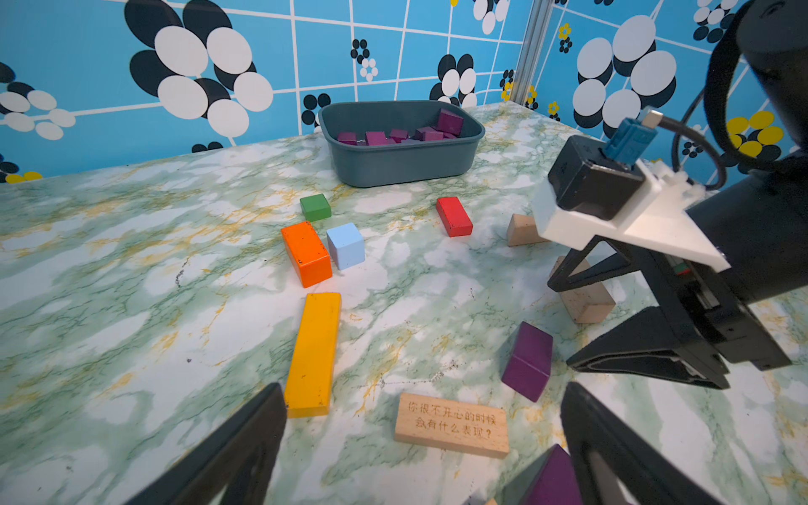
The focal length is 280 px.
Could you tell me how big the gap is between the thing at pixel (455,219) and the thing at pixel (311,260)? Roughly 5.7in.
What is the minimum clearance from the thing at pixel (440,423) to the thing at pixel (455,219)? Roughly 7.3in.
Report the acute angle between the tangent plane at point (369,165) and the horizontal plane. Roughly 80 deg.
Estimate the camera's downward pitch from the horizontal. Roughly 44 deg.
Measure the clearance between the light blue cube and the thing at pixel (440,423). Roughly 5.4in.
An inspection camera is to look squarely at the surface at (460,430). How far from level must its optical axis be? Roughly 87 deg.
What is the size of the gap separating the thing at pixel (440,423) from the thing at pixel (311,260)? Roughly 5.2in.
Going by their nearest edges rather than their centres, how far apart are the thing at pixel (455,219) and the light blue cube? Roughly 4.2in.
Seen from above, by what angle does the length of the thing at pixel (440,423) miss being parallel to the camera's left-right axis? Roughly 9 deg.
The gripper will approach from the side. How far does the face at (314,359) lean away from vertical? Roughly 89 deg.
